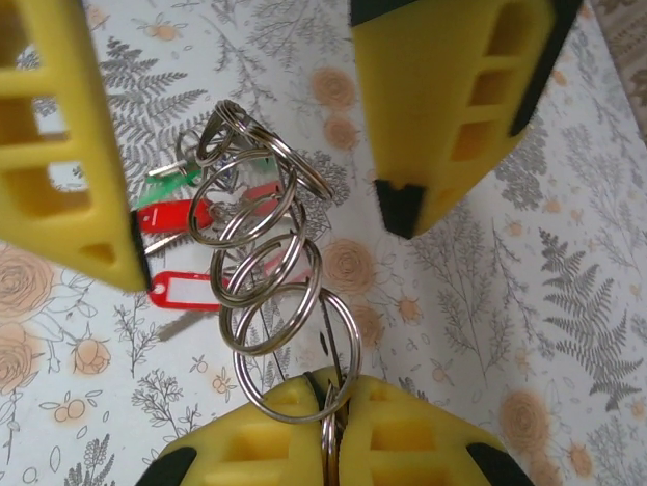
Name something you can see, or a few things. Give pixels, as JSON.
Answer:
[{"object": "keyring", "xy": [262, 268]}]

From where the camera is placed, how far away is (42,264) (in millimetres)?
219

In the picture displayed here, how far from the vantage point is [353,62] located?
34.1 centimetres

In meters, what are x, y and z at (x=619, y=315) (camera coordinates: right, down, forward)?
(0.266, 0.065, 0.359)

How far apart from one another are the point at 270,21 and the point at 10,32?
0.30m

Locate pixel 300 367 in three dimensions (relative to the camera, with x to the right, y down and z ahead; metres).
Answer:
(-0.014, 0.076, 0.250)

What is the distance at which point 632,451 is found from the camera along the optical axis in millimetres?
317

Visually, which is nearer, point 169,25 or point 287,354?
point 287,354

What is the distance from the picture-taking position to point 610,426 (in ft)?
1.04

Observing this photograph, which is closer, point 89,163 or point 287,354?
point 89,163

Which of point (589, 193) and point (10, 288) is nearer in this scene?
point (10, 288)

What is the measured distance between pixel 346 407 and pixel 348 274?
0.673ft

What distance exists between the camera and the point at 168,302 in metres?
0.22

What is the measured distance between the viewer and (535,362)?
1.022ft

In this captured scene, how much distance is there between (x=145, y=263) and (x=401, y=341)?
226mm

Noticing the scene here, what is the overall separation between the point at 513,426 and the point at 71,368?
0.944ft

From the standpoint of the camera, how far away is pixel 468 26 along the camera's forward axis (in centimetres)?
7.5

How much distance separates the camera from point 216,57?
297 millimetres
